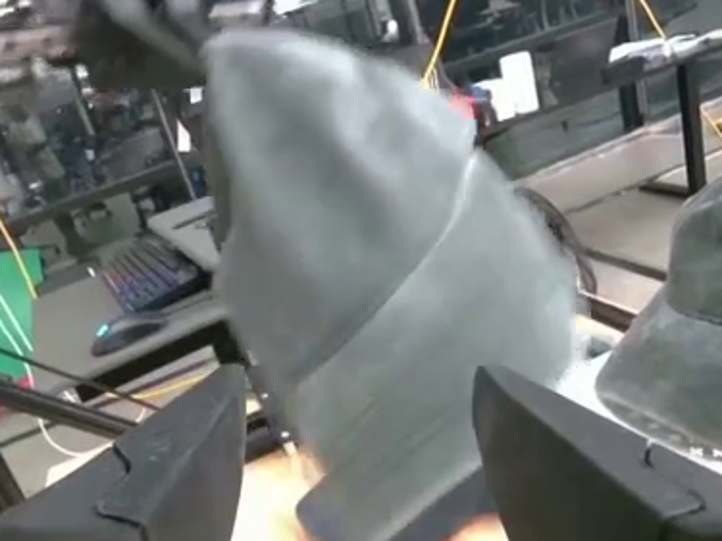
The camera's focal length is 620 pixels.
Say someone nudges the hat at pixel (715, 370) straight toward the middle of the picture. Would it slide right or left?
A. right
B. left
B. left
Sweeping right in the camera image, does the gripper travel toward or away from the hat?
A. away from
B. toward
B. toward
